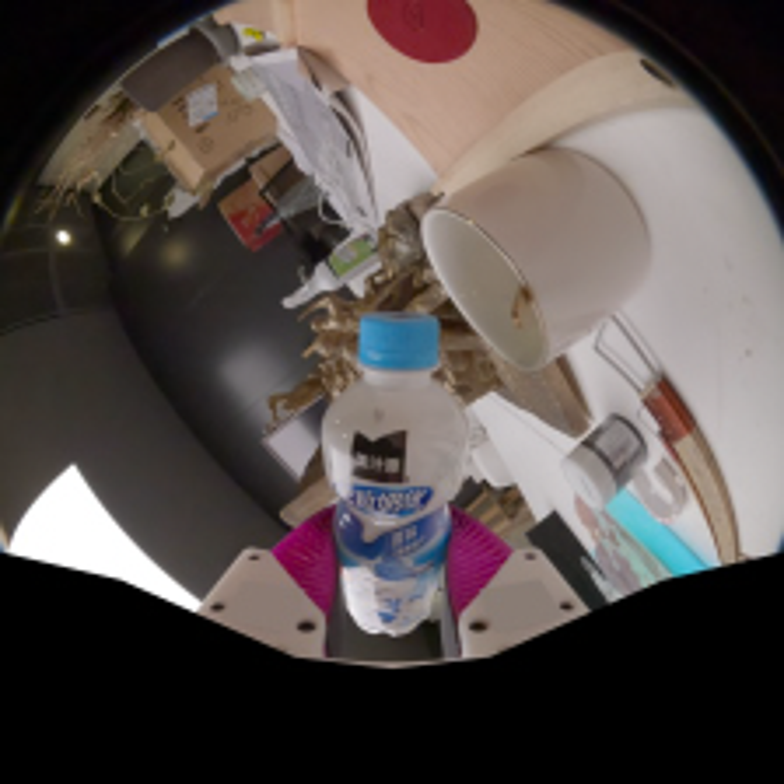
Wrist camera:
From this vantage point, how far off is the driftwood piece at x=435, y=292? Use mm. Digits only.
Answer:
261
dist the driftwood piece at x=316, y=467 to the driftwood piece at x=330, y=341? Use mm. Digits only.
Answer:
238
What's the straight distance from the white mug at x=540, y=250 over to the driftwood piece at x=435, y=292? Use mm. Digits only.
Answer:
186
